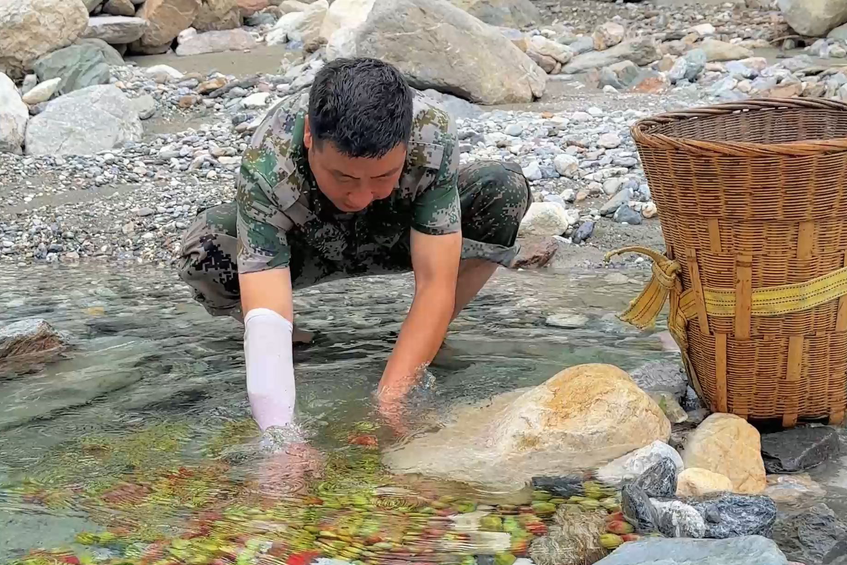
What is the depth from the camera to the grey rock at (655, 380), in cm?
350.0
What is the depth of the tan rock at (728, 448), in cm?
287.1
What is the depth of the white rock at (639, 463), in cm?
285.5
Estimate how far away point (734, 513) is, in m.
2.506
